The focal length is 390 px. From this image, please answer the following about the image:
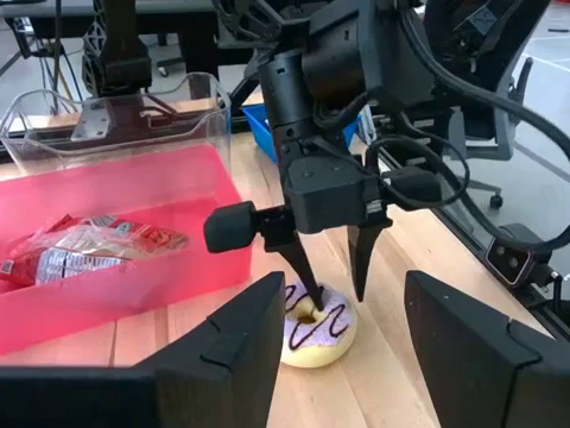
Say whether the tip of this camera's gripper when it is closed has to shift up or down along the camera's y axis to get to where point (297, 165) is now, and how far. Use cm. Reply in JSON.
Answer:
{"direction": "up", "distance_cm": 5.2}

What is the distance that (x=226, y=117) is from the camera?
483 mm

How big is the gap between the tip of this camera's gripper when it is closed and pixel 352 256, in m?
0.21

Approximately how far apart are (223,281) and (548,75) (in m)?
4.16

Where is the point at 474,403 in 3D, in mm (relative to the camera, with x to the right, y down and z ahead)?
(35, 35, 69)

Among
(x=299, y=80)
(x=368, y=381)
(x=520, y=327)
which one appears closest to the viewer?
(x=520, y=327)

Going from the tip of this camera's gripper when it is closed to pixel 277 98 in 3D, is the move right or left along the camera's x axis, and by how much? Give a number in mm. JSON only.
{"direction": "left", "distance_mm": 23}

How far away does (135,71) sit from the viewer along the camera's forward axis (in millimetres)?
556

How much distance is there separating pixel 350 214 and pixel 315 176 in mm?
33

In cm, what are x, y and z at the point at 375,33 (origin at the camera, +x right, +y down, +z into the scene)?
(5.0, -9.9, 20.9)

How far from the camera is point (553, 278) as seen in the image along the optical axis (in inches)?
12.76

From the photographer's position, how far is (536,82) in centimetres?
325.4

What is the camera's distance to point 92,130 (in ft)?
1.84

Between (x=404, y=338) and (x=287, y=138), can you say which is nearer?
(x=287, y=138)

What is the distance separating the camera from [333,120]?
10.45 inches

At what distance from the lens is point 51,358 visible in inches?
12.72

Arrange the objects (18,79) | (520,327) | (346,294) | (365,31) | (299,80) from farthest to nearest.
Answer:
(18,79)
(346,294)
(299,80)
(365,31)
(520,327)

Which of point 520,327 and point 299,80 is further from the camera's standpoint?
point 299,80

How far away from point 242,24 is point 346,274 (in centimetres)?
24.3

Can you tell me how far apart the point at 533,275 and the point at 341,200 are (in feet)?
0.73

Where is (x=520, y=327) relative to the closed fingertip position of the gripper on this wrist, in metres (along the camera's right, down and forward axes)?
(0.026, 0.001, -0.040)

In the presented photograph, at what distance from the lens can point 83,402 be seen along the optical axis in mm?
36

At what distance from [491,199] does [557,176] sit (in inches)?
20.74

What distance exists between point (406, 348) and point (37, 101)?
531mm

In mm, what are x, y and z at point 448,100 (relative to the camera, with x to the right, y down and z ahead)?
(321, -223, 734)

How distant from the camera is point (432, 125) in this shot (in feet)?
2.46

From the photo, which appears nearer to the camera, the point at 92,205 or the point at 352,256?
the point at 352,256
